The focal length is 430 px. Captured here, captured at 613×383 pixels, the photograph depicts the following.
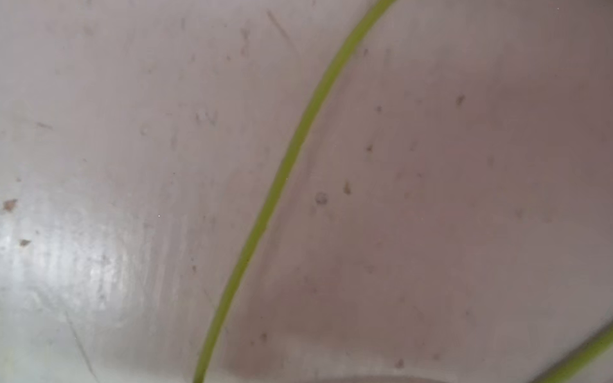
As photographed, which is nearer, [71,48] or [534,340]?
[71,48]

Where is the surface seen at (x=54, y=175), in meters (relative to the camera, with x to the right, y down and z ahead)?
(-0.060, -0.003, 0.091)

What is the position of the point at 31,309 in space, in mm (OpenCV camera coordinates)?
(-71, 29, 99)

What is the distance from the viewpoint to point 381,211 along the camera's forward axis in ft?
0.35

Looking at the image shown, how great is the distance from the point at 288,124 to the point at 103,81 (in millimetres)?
43

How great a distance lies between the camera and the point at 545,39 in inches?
4.07

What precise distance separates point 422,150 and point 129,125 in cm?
6.6

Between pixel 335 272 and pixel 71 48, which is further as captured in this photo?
pixel 335 272

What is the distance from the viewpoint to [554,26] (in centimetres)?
10.3

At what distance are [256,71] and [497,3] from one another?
0.05 meters

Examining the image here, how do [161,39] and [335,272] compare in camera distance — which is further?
[335,272]

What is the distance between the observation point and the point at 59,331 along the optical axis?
102 mm

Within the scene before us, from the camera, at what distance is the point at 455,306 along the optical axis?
4.58 inches

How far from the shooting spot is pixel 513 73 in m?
0.10

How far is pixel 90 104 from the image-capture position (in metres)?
0.09

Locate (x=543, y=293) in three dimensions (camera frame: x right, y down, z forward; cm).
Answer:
(5.2, 2.2, 11.9)

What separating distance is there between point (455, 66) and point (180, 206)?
6.6cm

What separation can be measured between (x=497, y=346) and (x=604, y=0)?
2.92 inches

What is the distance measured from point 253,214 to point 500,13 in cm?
6.4

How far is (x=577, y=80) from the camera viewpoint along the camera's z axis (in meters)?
0.11

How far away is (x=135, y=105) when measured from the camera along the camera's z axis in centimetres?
9.1
